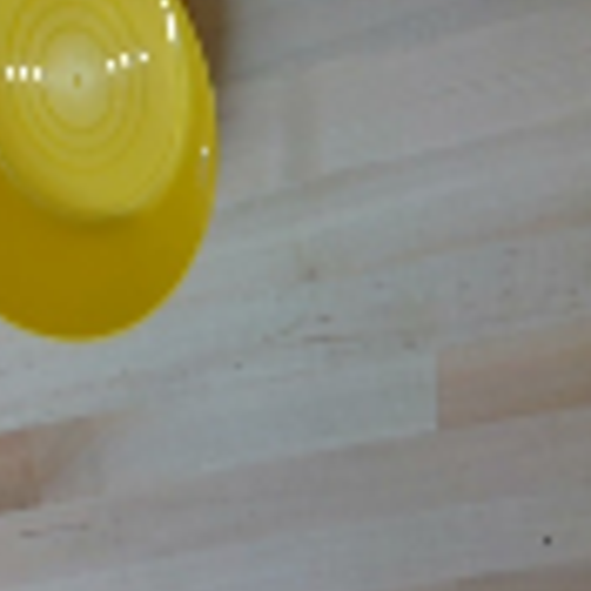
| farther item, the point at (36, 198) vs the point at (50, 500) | point at (50, 500) |
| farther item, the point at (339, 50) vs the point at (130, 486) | point at (130, 486) |
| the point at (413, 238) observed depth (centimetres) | 35.3 |
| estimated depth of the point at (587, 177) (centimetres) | 34.7 |
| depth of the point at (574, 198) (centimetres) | 35.0 |
